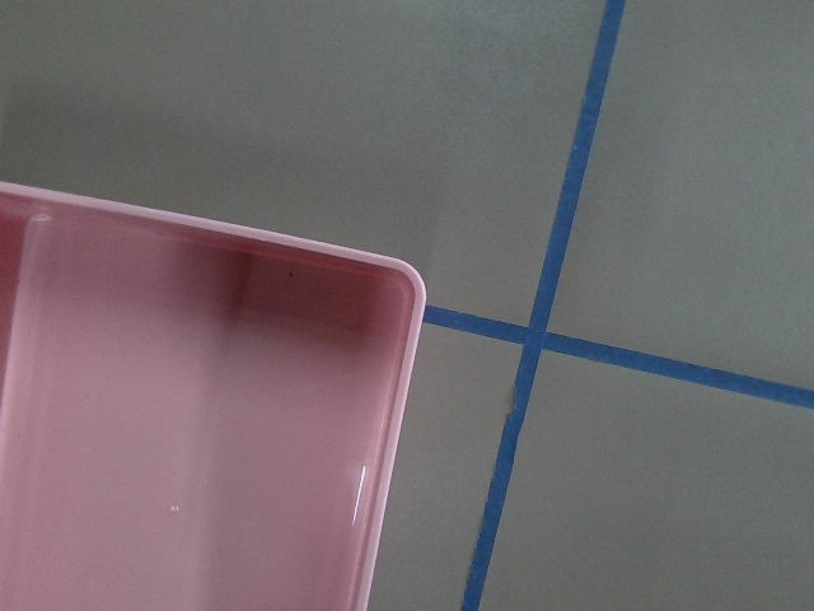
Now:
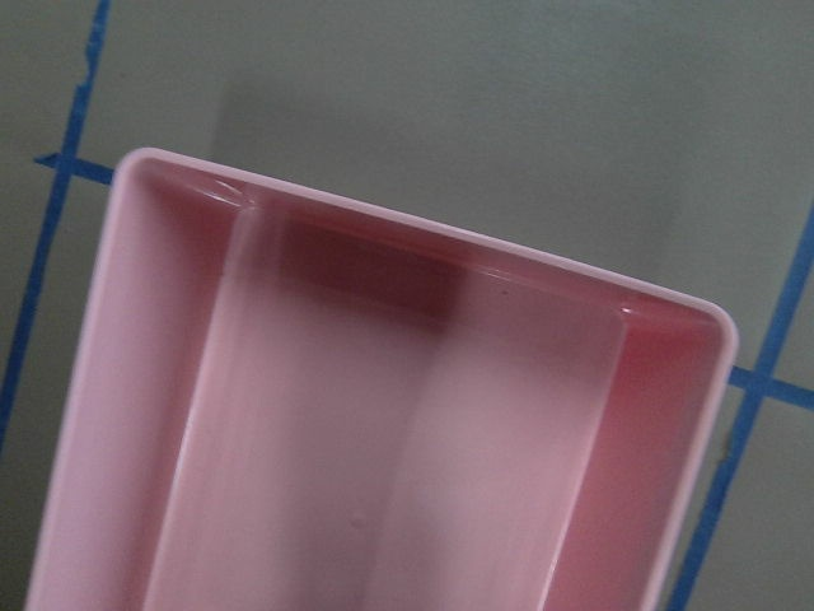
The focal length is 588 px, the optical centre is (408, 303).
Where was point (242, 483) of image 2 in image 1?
[58, 484]
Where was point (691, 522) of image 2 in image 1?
[488, 475]
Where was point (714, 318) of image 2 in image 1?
[406, 275]
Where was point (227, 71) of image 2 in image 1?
[4, 85]
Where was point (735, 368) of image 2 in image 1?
[512, 326]
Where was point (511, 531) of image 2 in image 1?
[321, 503]
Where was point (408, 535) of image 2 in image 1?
[224, 518]
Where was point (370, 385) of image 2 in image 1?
[172, 376]
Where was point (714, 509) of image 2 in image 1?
[508, 461]
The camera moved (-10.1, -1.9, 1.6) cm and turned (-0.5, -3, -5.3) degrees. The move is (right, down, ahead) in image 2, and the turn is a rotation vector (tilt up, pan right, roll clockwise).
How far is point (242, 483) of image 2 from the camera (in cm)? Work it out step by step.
Same point in image 1: (58, 484)
Lens distortion: small
Corrected for the turn = (58, 484) rotated by (0.5, 3, 5.3) degrees = (85, 443)
Parallax in x = 85 − 242 = -157 px
Pixels from centre = 85 − 408 = -323 px
Depth = (focal length × move right − pixels from centre × move ahead) / parallax = (588 × (-10.1) − (-323) × 1.6) / (-157) = (-5938.8 − (-516.8)) / (-157) = -5422 / (-157) = 34.5 cm
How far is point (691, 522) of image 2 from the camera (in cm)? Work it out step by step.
Same point in image 1: (488, 475)
Lens distortion: small
Corrected for the turn = (488, 475) rotated by (0.5, 3, 5.3) degrees = (503, 479)
Parallax in x = 503 − 691 = -188 px
Pixels from centre = 503 − 408 = 95 px
Depth = (focal length × move right − pixels from centre × move ahead) / parallax = (588 × (-10.1) − 95 × 1.6) / (-188) = (-5938.8 − 152) / (-188) = -6090.8 / (-188) = 32.4 cm
